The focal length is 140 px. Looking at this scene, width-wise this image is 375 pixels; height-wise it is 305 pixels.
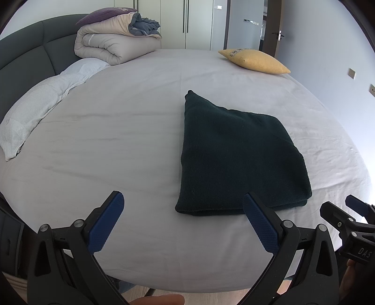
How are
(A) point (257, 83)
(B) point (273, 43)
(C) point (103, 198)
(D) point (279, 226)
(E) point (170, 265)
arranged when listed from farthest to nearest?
(B) point (273, 43), (A) point (257, 83), (C) point (103, 198), (E) point (170, 265), (D) point (279, 226)

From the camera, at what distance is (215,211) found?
18.5 cm

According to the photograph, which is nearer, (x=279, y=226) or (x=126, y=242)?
(x=279, y=226)

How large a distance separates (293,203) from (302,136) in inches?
10.14

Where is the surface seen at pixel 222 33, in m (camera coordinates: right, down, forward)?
(0.805, -2.337, 2.131)

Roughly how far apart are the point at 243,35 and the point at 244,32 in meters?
0.11

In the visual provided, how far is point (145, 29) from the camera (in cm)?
75.7

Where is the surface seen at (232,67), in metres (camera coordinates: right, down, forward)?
(0.320, -0.531, 0.781)

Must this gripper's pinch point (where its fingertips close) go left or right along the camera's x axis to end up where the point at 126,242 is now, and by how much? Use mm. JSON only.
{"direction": "left", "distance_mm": 73}

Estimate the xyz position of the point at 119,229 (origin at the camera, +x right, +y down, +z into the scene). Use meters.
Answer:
(-0.086, 0.106, 0.159)

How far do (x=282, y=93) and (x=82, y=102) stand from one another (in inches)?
34.10

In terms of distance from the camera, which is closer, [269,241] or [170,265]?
[269,241]

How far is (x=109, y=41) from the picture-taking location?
0.68m

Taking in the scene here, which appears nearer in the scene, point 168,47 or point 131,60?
point 131,60

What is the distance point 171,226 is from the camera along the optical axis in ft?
0.56

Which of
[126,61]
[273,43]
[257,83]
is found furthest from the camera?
[273,43]

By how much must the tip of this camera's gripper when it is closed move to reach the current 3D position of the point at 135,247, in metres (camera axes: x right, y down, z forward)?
(-0.061, 0.088, 0.014)

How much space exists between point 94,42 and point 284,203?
130.5cm

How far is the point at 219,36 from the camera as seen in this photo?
6.898 feet

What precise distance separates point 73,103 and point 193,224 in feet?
1.76

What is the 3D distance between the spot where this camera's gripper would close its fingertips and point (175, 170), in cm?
10.4

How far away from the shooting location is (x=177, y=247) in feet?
0.49

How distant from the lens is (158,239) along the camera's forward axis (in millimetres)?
155

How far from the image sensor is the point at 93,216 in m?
0.07

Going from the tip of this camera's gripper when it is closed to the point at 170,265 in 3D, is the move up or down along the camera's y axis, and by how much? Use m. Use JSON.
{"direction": "down", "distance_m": 0.104}

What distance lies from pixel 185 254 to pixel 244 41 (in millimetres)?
4230

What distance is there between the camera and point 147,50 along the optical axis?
0.95 metres
